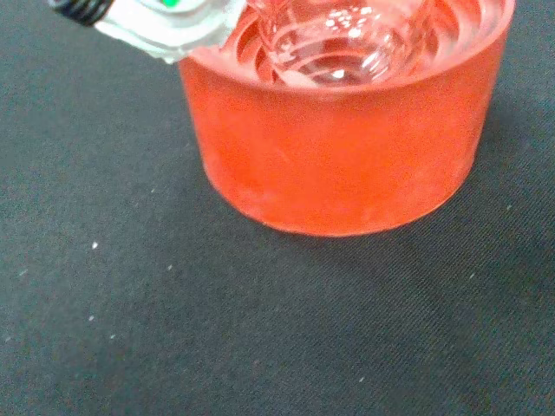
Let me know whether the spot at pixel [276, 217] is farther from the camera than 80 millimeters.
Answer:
Yes
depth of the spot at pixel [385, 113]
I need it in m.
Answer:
I'd estimate 0.123 meters.
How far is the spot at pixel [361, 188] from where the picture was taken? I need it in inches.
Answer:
5.5 inches from the camera.
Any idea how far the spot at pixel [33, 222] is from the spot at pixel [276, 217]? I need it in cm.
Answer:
Roughly 7.7 centimeters.
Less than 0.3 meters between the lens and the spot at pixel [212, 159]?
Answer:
Yes
